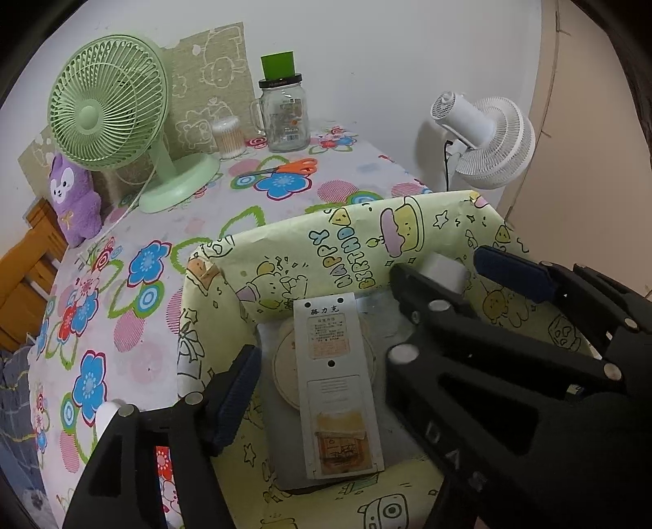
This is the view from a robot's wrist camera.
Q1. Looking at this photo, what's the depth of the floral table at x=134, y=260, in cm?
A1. about 27.3 cm

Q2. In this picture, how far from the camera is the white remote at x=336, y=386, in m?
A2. about 0.140 m

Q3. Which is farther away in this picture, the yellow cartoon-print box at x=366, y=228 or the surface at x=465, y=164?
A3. the surface at x=465, y=164

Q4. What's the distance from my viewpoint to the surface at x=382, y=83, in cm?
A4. about 45.5 cm

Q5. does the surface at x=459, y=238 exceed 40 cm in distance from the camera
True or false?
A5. false

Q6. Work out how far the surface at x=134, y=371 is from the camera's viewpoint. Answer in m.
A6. about 0.183 m

